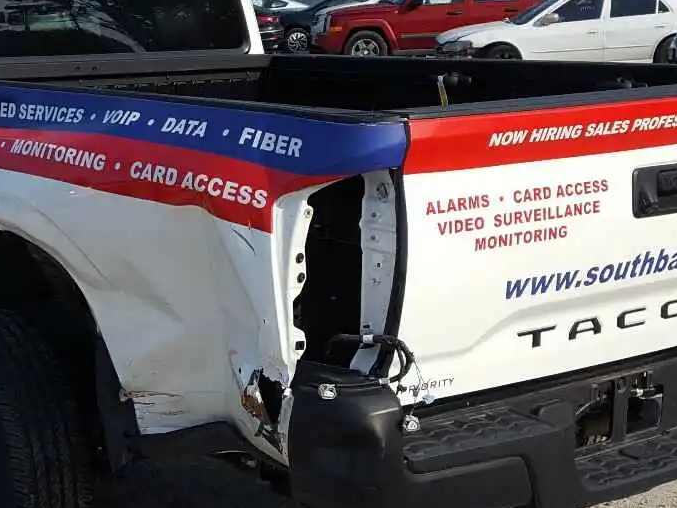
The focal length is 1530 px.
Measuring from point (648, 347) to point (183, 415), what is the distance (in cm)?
120

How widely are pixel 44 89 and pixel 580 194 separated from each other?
53.5 inches

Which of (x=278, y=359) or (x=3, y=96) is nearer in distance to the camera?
(x=278, y=359)

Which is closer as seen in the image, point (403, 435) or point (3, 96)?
point (403, 435)

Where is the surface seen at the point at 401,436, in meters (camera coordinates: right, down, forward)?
(0.13, 0.39, 3.27)

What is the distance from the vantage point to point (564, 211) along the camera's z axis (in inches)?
142

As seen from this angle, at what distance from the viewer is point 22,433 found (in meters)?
3.78

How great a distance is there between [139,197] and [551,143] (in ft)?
3.10

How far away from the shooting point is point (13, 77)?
16.6 ft

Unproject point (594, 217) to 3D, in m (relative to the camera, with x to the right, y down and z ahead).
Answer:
(0.60, -0.08, 3.67)

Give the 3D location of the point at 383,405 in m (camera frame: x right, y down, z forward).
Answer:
(0.09, 0.32, 3.24)

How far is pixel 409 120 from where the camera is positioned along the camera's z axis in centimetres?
324

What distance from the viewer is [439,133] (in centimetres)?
329

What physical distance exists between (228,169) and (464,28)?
2213cm

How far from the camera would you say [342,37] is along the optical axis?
28.1 m

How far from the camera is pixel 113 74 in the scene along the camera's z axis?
5.37m

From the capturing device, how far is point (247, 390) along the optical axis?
3370 millimetres

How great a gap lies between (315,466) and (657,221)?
1136 mm

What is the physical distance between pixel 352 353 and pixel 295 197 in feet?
1.25

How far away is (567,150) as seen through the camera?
3.59m
